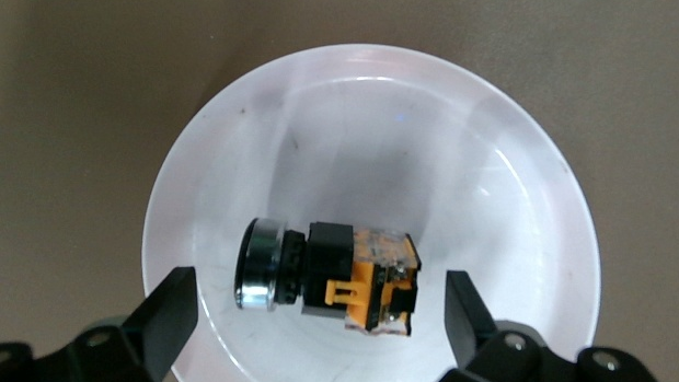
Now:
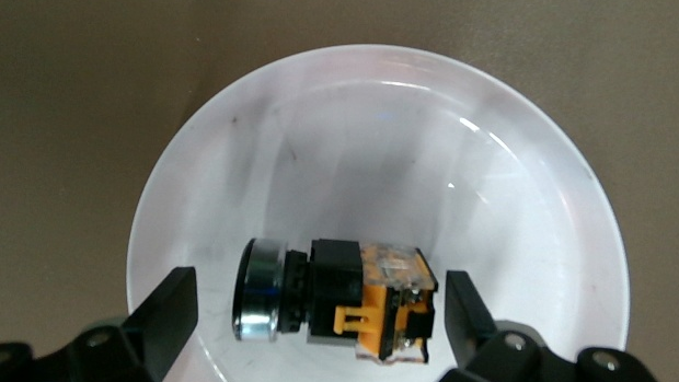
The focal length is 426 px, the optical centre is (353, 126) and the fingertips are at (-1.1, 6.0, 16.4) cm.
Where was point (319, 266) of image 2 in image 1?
[314, 245]
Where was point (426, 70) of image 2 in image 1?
[420, 70]
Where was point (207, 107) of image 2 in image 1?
[217, 99]
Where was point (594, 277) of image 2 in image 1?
[570, 265]
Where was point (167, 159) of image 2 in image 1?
[180, 145]
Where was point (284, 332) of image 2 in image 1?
[280, 303]
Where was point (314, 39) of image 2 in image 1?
[318, 38]
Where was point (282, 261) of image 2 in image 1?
[280, 238]
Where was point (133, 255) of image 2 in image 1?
[148, 232]
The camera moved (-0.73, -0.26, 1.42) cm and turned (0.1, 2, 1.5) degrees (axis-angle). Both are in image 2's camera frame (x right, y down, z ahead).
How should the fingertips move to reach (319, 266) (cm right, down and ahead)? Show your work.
In image 1: (314, 245)
Lens distortion: small
Corrected for the turn = (314, 245) rotated by (-0.1, -2, -1.5) degrees = (302, 247)
Shift in y = 247 - 266 = -19 px
Pixels from centre = 247 - 126 = 121 px
Depth = (focal length * move down - pixels from centre * move ahead) / shift = (426 * (-0.26) - 121 * 1.42) / (-19) = (-110.76 - 171.82) / (-19) = -282.58 / (-19) = 14.9 cm
Right of the camera = (x - centre x) * depth / focal length = (319 - 353) * 14.9 / 426 = -1.2 cm
Down from the camera = (y - centre y) * depth / focal length = (266 - 126) * 14.9 / 426 = 4.9 cm
Offset = (right, down, depth) - fingertips = (-1.2, 4.9, 14.9) - (-1.1, 6.0, 16.4) = (-0.1, -1.1, -1.5) cm
Is that point where the fingertips would close? maybe
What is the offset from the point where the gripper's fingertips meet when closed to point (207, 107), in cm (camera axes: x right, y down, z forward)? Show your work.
In image 1: (217, 99)
Lens distortion: small
Corrected for the turn = (217, 99) rotated by (-0.1, -2, -1.5) degrees = (200, 103)
Shift in x = 200 - 207 = -7 px, too small to triangulate
Estimated depth: about 15.9 cm
Right of the camera = (x - centre x) * depth / focal length = (207 - 353) * 15.9 / 426 = -5.4 cm
Down from the camera = (y - centre y) * depth / focal length = (107 - 126) * 15.9 / 426 = -0.7 cm
Offset = (right, down, depth) - fingertips = (-5.4, -0.7, 15.9) - (-1.1, 6.0, 16.4) = (-4.3, -6.7, -0.5) cm
Is that point where the fingertips would close? no
